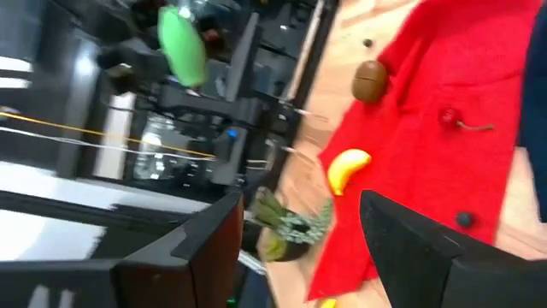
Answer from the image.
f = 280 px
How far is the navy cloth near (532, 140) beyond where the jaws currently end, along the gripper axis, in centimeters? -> 12.4
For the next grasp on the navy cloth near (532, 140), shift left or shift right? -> right
